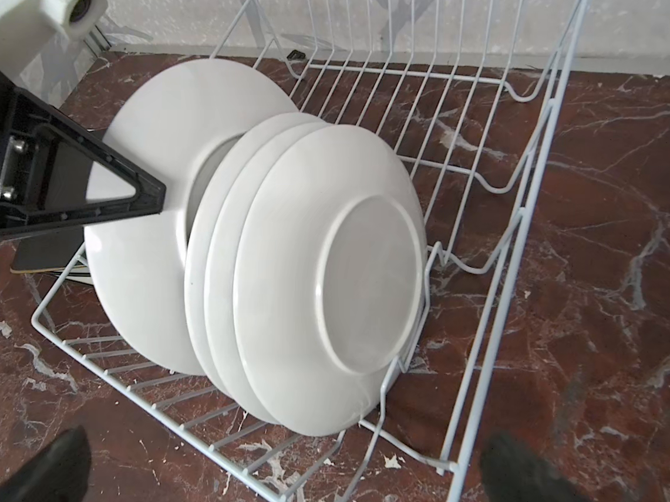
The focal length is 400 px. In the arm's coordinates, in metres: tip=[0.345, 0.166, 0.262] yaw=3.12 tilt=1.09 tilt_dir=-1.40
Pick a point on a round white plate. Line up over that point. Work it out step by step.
Round white plate: pixel (182, 121)
Where the gripper would land: (389, 483)
Gap right in the picture ~ -0.073 m
Gap up in the picture ~ 0.168 m
Picture right, in the arm's axes = (cos(yaw), sin(yaw)) = (cos(3.12), sin(3.12)) = (-1.000, 0.022)
Picture up, in the arm's axes = (-sin(yaw), cos(yaw)) = (-0.022, -1.000)
Move = gap right * picture right + gap up * picture up = -0.073 * (-1.000, 0.022) + 0.168 * (-0.022, -1.000) = (0.069, -0.170) m
Goal = tip + move = (0.345, 0.166) + (0.069, -0.170) = (0.414, -0.004) m
Length of the move = sqrt(0.069**2 + (-0.170)**2) = 0.183 m
Already lined up (within 0.02 m)? 0.183 >= 0.02, so no
